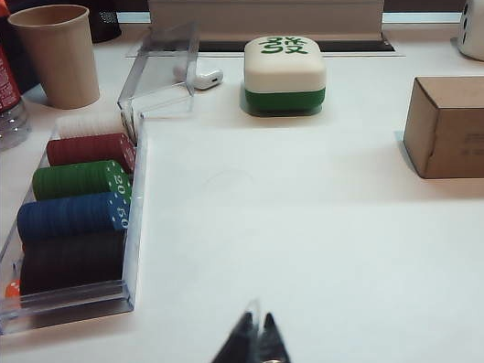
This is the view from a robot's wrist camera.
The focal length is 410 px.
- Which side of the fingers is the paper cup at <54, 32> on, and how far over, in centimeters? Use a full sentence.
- Compared with the fingertips, the paper cup at <54, 32> sits off to the side by 22.9 cm to the left.
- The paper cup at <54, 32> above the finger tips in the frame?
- Yes.
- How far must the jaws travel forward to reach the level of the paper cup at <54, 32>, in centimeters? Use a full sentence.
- The approach-axis offset between the TCP and the paper cup at <54, 32> is 34.8 cm.
